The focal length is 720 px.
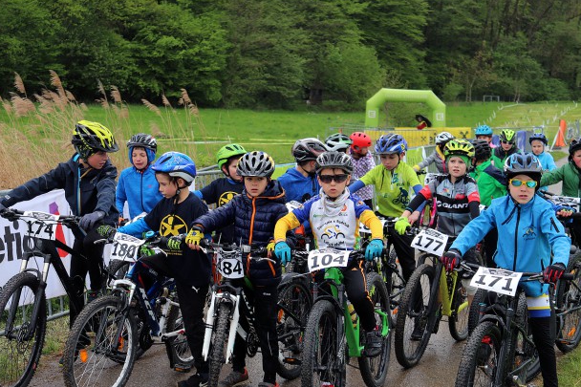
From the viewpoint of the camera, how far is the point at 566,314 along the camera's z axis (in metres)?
7.08

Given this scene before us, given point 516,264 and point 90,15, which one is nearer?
point 516,264

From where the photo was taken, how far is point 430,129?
30137 mm

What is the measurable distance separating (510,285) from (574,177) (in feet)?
12.7

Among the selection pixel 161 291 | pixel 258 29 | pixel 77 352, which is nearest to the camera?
pixel 77 352

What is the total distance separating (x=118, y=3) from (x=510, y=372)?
53.1m

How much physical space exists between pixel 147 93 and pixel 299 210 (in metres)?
50.1

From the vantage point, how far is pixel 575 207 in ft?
26.6

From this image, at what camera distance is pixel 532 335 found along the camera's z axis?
5612 millimetres

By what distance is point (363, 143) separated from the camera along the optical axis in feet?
30.4

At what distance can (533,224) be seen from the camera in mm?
5466

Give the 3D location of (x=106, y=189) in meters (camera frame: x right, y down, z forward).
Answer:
(-1.67, -0.03, 6.51)

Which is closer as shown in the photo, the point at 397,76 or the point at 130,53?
the point at 130,53

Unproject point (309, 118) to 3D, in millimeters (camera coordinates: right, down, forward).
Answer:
(1565, -6342, 60402)

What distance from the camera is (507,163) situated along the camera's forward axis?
5.48m

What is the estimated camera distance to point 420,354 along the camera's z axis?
22.9 ft

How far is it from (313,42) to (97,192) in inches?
2788

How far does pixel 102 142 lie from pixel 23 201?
101 cm

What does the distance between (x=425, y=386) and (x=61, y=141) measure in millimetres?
6965

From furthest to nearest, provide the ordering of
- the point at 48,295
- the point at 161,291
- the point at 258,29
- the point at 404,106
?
the point at 258,29, the point at 404,106, the point at 48,295, the point at 161,291

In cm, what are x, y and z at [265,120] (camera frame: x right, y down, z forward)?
(-184, -529, 5233)

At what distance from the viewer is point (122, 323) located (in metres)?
5.62

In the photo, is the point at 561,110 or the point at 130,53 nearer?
the point at 130,53
